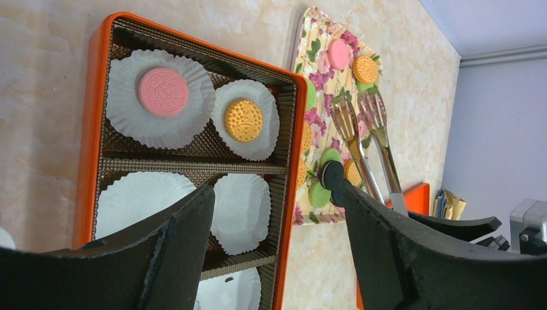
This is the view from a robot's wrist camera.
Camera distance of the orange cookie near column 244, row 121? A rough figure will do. ~31cm.
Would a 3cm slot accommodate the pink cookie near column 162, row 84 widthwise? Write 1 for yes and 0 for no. 0
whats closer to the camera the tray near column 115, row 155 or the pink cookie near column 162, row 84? The tray.
